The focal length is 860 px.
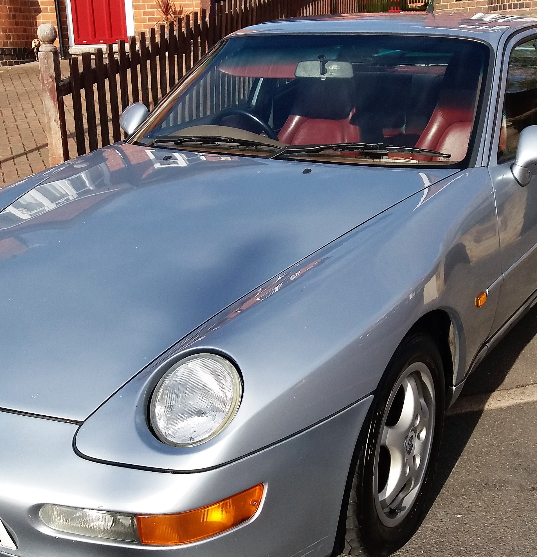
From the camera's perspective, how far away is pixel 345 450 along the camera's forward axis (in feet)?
7.27

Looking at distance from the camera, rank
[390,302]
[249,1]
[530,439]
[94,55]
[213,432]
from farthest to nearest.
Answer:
1. [249,1]
2. [94,55]
3. [530,439]
4. [390,302]
5. [213,432]

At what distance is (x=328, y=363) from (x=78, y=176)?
67.0 inches

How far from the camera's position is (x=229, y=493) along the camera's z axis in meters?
1.97

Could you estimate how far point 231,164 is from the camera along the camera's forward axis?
10.9 ft

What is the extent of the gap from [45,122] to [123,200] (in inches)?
175

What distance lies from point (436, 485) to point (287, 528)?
112 centimetres

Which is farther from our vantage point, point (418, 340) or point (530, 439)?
point (530, 439)

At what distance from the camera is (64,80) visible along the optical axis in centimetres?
589

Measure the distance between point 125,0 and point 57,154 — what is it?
10.6 m

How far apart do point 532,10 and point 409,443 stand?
11.9 metres

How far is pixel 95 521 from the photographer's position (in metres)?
2.00

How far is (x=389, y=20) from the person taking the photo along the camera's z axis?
150 inches

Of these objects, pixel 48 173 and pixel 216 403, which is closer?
pixel 216 403

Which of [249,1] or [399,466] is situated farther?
[249,1]

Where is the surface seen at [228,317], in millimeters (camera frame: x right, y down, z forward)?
(-104, 103, 2258)

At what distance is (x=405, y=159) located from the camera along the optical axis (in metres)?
3.20

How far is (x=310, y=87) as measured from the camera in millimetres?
3614

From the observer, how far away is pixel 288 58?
3788 mm

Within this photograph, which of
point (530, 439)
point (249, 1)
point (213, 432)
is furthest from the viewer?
point (249, 1)

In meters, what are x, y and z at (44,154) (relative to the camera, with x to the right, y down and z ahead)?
(-2.16, -1.20, 8.29)

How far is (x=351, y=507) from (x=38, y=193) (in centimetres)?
176

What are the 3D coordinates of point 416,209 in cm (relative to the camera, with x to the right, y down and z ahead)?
(47, -22, 277)
